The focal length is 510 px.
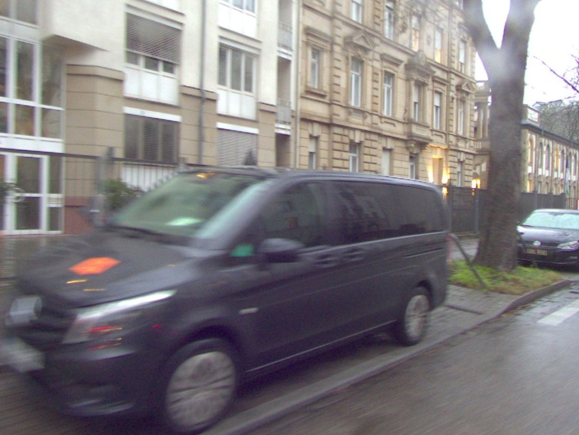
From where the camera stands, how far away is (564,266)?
12.9 m

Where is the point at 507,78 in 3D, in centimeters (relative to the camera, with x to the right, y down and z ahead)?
(407, -251, 974)

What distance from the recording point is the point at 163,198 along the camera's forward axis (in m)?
4.71

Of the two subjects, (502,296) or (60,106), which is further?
(60,106)

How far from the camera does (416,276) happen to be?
5.60 metres

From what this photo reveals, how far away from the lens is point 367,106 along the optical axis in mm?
24739

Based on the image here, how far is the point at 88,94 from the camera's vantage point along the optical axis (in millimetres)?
14054

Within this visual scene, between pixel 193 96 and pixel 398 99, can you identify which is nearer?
pixel 193 96

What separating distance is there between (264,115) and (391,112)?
1030 cm

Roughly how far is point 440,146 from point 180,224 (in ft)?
96.4

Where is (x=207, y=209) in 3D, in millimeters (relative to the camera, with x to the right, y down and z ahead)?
(-926, -79, 5592)

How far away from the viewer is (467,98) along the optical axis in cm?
3416

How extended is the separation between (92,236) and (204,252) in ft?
3.69

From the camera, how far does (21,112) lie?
580 inches

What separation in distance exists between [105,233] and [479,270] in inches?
299

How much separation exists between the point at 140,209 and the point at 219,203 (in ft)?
3.59

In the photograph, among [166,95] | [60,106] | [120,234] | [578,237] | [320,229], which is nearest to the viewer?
[120,234]

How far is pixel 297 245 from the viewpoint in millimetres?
3797

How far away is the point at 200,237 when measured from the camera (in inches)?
146

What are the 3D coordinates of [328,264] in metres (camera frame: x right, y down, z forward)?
(0.32, 0.39, 4.33)

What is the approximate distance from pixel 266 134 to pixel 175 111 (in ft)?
14.4

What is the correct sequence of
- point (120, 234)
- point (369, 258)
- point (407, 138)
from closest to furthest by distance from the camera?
point (120, 234) → point (369, 258) → point (407, 138)

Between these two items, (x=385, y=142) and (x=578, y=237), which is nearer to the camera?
(x=578, y=237)
